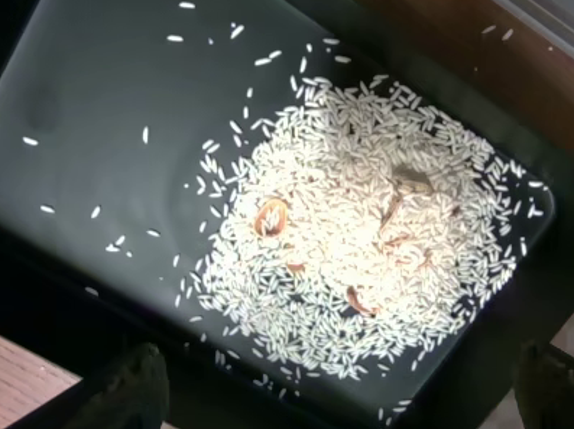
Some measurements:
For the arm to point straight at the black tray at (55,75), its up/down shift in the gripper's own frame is 32mm up.
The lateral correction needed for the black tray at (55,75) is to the left.
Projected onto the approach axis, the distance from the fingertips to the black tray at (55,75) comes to 137mm.
